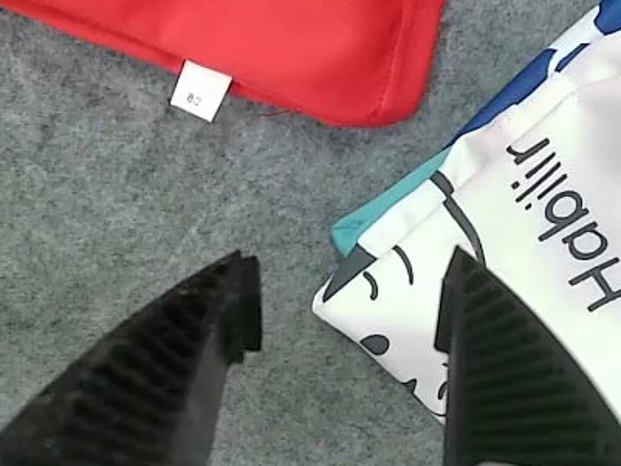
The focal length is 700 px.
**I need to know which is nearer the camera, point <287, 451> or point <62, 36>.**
Point <62, 36>

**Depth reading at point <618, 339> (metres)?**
0.257 m

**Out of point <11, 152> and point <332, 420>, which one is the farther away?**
Point <332, 420>

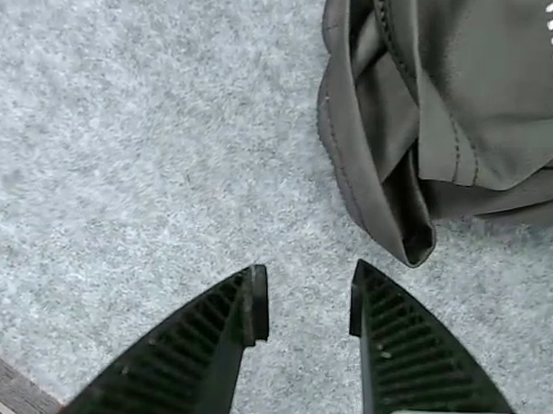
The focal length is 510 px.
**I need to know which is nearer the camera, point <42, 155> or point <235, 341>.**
Point <235, 341>

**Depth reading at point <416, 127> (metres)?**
0.159 m

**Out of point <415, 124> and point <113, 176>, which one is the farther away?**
Point <113, 176>

